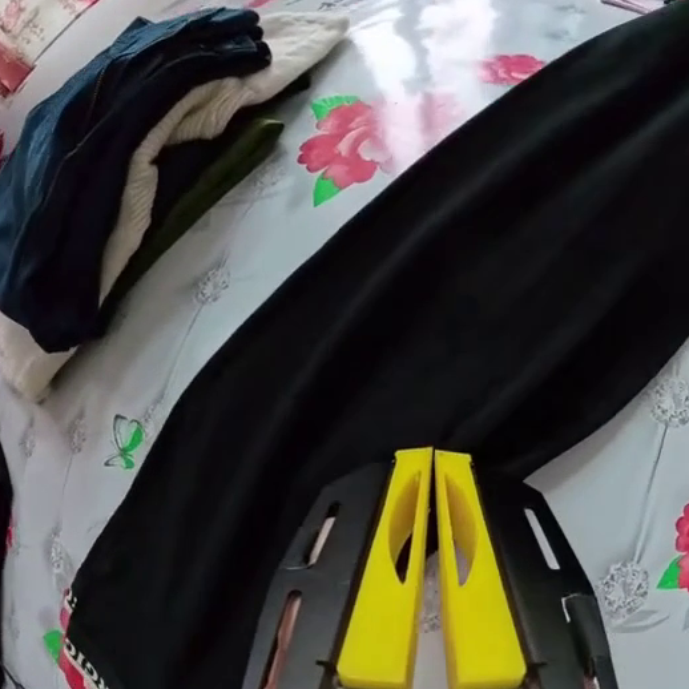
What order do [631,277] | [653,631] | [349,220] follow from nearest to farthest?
[653,631] → [631,277] → [349,220]

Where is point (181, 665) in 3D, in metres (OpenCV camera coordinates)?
(-0.142, 0.221, 0.202)

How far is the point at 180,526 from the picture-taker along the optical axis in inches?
9.43

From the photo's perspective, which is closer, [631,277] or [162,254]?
[631,277]

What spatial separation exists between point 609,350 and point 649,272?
68mm

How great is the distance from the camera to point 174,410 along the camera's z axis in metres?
0.28

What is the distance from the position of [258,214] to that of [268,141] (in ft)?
0.29

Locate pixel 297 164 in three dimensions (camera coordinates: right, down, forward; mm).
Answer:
(-50, -171, 348)

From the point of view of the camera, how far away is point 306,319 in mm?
265

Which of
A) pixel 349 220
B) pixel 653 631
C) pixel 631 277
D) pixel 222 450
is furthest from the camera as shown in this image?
pixel 349 220

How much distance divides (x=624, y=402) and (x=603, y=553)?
9.2 centimetres

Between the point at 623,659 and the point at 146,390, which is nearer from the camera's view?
the point at 623,659

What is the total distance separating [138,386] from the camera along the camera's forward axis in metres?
0.31

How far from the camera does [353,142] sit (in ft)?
1.10

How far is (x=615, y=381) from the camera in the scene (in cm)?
18.0

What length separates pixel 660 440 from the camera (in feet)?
0.52

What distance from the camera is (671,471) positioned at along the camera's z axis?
150 mm

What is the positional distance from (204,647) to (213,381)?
0.635 feet

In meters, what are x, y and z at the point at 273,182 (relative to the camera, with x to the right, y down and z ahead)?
(-0.071, -0.152, 0.348)

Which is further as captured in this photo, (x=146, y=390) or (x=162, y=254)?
(x=162, y=254)

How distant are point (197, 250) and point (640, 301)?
14.09 inches

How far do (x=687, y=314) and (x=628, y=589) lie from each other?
18.3cm

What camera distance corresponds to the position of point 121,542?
25.6 centimetres
